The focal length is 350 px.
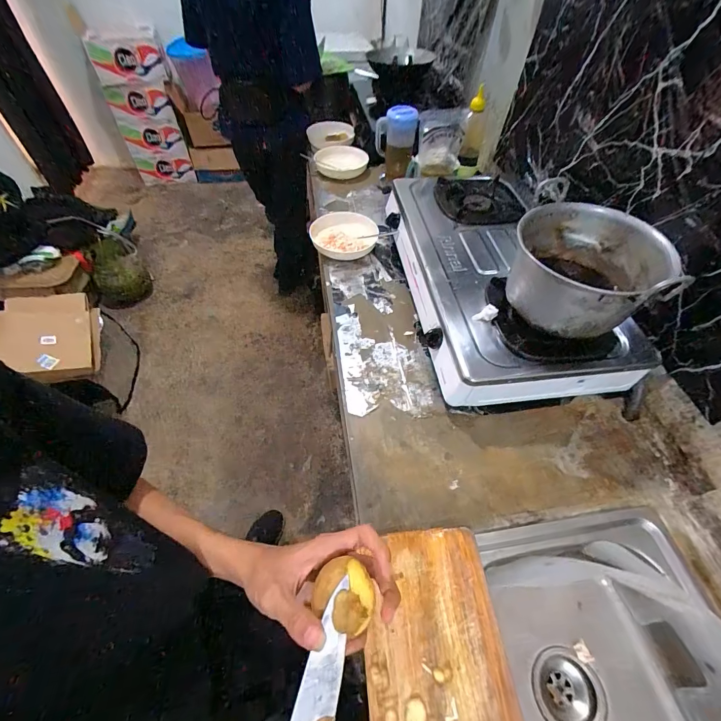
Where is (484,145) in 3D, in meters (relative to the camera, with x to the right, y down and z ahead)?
(0.399, -0.693, 1.141)

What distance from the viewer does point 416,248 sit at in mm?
875

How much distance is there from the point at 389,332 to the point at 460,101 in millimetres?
979

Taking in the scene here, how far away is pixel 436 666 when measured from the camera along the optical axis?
0.450 meters

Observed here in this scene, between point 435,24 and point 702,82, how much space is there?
1.206 metres

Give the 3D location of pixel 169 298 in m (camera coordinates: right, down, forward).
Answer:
(-0.976, -0.317, 1.813)

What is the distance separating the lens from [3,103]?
68.36 inches

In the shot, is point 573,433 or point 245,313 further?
point 245,313

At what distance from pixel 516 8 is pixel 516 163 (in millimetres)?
371

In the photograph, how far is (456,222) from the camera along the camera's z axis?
0.868m

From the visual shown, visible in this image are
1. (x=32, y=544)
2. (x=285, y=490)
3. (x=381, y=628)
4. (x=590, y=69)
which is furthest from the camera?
(x=285, y=490)

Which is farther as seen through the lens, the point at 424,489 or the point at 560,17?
the point at 560,17

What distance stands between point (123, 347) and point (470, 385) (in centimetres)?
150.0

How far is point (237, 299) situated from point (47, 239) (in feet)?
2.597

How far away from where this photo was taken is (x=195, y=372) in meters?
1.612

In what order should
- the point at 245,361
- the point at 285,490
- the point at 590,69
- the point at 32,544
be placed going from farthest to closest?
the point at 245,361 > the point at 285,490 > the point at 590,69 > the point at 32,544

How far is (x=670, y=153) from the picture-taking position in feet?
1.985

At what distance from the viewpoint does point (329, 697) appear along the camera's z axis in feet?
0.845

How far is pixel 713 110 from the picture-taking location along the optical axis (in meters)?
0.540

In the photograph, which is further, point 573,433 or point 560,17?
point 560,17

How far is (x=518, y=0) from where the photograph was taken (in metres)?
0.905

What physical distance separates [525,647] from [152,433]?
1.367m

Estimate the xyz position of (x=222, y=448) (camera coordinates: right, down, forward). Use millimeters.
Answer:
(-558, 354, 1433)
